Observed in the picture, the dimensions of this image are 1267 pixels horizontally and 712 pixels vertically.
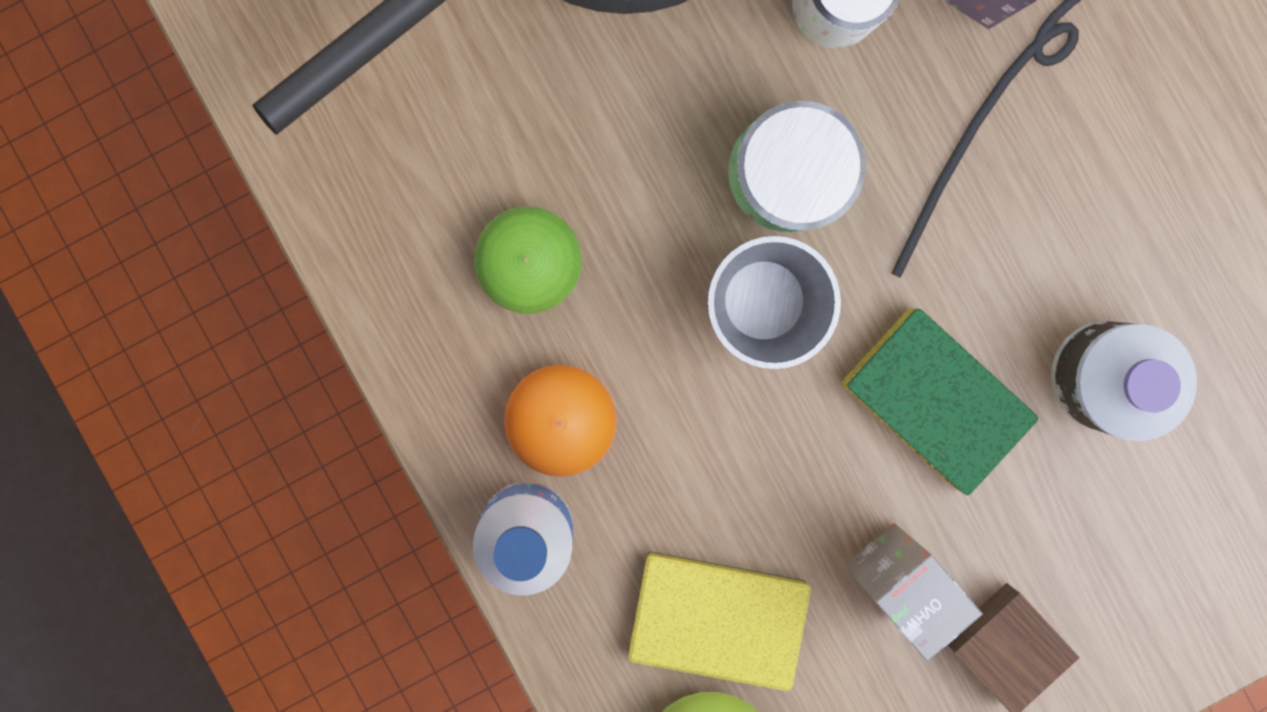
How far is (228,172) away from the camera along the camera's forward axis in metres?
2.371

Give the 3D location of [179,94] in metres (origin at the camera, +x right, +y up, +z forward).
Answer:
(-0.400, 0.231, 2.368)

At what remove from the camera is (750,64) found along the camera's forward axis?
64.72 inches

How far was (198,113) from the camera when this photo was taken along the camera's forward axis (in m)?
2.369

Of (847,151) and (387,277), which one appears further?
(387,277)

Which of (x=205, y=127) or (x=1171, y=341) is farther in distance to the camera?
(x=205, y=127)

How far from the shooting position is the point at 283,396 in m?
2.379

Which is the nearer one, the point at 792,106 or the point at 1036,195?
the point at 792,106

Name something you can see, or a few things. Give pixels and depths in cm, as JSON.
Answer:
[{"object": "box", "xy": [913, 590], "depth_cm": 147.2}]

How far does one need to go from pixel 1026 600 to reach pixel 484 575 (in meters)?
0.327

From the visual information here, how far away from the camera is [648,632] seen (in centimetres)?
162.6

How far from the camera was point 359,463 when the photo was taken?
238.2 cm

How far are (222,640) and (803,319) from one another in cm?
93.0

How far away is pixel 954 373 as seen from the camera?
1.612 m

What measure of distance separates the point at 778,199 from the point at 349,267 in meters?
0.280

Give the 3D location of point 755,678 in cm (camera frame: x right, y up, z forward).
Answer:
(7.4, -19.6, 162.8)

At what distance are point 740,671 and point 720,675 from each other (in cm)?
1.3

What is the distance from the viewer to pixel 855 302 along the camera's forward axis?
1650 millimetres
